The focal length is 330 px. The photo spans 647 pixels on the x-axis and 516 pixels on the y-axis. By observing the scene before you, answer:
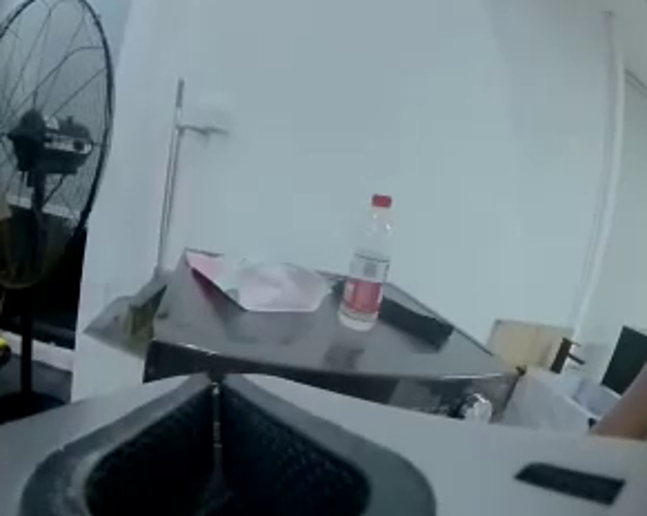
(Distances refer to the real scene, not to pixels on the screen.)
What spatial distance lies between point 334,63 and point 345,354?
96.9 cm

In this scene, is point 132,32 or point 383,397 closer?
point 383,397

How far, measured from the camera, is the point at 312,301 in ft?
1.996

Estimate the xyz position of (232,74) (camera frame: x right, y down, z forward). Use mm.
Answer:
(-269, -594, 961)

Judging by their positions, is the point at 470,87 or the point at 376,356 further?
the point at 470,87

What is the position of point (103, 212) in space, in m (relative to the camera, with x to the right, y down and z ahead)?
(-0.706, -0.138, 0.929)

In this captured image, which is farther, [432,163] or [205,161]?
[432,163]

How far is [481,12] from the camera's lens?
117.4cm

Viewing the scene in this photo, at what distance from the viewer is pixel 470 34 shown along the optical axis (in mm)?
1179

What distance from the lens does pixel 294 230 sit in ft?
3.783

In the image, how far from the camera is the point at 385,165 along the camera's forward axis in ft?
3.914

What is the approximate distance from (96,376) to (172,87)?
106.8 centimetres

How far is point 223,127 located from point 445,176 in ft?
2.734

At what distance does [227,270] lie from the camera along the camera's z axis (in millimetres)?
563

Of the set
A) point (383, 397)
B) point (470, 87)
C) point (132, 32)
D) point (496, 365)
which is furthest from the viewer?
point (470, 87)

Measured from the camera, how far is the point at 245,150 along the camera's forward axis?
1.038 metres

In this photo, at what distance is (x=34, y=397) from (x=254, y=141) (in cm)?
132.6

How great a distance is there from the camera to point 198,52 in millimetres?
909

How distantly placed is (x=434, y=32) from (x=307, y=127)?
0.634 meters

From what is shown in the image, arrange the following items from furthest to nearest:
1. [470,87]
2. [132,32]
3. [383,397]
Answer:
[470,87] → [132,32] → [383,397]

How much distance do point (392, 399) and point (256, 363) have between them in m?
0.197

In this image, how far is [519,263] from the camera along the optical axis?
58.84 inches

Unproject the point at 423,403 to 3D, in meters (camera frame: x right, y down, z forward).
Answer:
(0.149, 0.208, 0.490)
